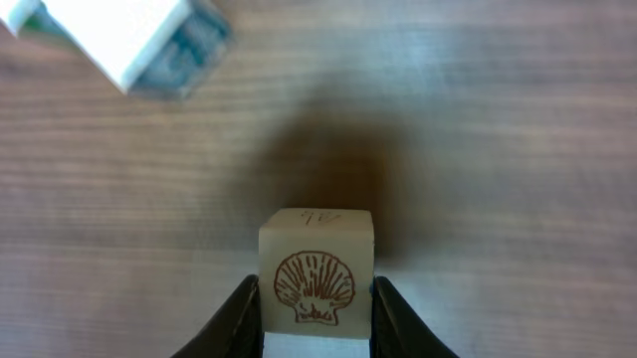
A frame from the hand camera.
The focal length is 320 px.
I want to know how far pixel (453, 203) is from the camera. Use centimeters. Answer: Close to 10.6 cm.
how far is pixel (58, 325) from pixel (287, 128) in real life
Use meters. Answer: 0.129 m or so.
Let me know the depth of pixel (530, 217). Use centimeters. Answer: Looks like 10.4 cm.
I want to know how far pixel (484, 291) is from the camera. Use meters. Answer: About 0.110 m.
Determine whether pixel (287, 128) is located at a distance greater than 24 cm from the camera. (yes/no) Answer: No
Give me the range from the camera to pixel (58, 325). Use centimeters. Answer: About 13.5 cm.
